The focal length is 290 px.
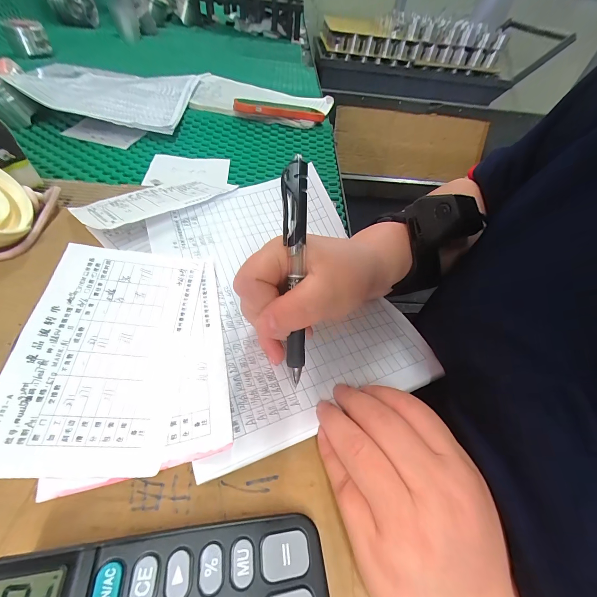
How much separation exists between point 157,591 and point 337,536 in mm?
91

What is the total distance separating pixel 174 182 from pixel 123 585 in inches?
14.98

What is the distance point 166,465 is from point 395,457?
125 millimetres

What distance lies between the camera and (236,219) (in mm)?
297

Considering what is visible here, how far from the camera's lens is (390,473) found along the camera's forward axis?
0.136 metres

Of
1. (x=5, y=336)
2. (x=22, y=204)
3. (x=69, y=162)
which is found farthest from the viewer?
(x=69, y=162)

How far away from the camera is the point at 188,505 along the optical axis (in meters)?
0.161

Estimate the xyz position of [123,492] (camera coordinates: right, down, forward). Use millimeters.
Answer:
(-99, 110, 162)

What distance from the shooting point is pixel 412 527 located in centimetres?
12.3

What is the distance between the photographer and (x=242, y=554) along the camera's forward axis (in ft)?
0.444

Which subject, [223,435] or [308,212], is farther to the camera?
[308,212]

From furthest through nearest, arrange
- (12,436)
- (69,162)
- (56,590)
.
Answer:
(69,162) → (12,436) → (56,590)

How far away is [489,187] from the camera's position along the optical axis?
0.265 m

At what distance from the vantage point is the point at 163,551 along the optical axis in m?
0.132

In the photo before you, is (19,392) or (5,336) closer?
(19,392)

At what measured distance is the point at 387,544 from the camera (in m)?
0.126

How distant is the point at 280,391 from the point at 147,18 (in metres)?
1.490

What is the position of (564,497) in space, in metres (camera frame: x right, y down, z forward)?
(0.107, 0.080, 0.115)

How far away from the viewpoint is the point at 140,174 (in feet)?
1.250

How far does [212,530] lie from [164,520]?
3.4cm

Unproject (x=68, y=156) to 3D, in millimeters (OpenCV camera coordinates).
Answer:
(-318, -197, 395)

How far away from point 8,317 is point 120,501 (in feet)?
0.560

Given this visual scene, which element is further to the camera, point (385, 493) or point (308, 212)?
point (308, 212)
